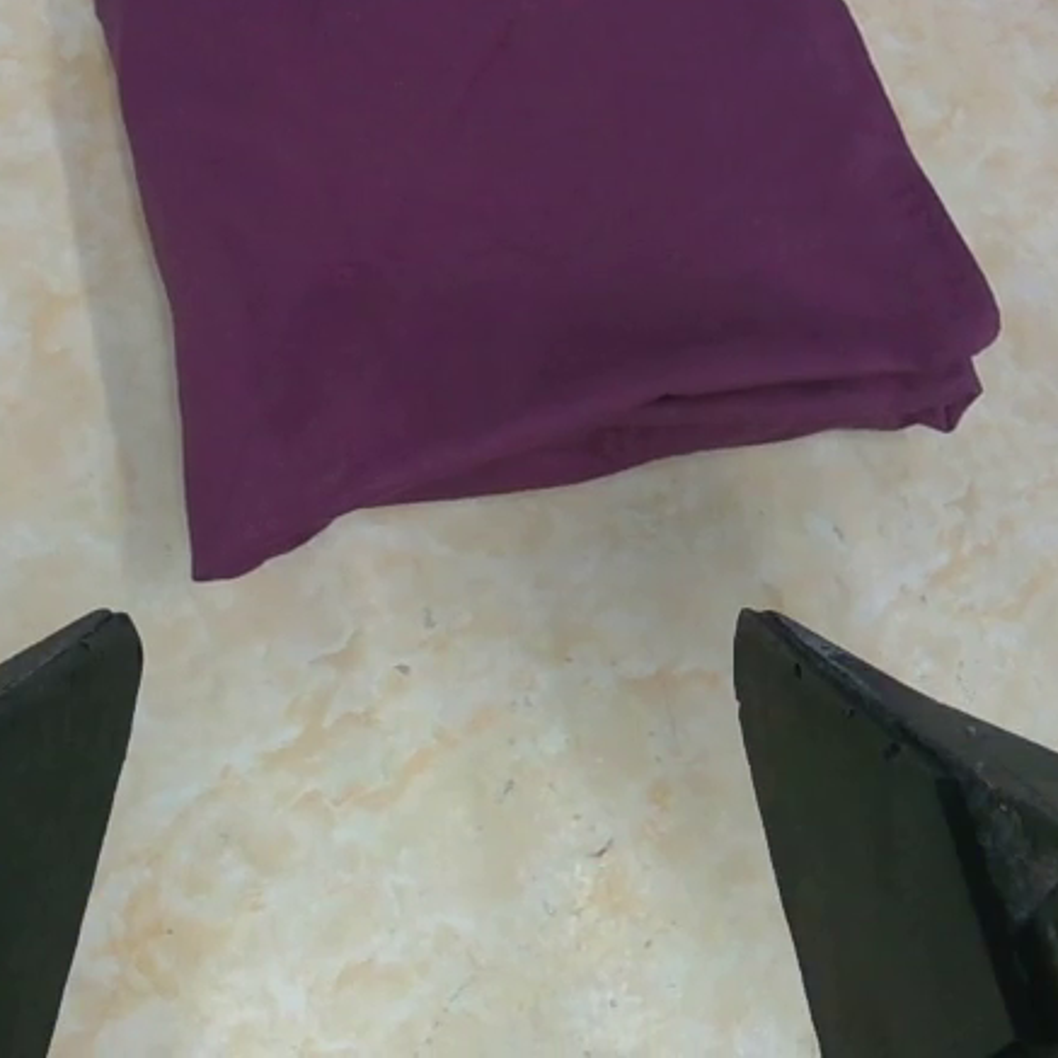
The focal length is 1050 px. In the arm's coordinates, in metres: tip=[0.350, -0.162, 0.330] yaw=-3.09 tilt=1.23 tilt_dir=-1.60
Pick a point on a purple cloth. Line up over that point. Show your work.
Purple cloth: pixel (560, 245)
Where the gripper would land: (256, 777)
Gap right in the picture: about 0.117 m
Gap up in the picture: about 0.232 m
Picture right, in the arm's axes = (cos(yaw), sin(yaw)) = (cos(-3.09), sin(-3.09)) = (-0.999, -0.052)
Picture up, in the arm's axes = (-sin(yaw), cos(yaw)) = (0.052, -0.999)
Move = gap right * picture right + gap up * picture up = 0.117 * (-0.999, -0.052) + 0.232 * (0.052, -0.999) = (-0.105, -0.238) m
Target = tip + move = (0.350, -0.162) + (-0.105, -0.238) = (0.245, -0.400) m
Distance to move = sqrt((-0.105)^2 + (-0.238)^2) = 0.260 m
Lined up to begin with (within 0.02 m)? 0.260 >= 0.02, so no
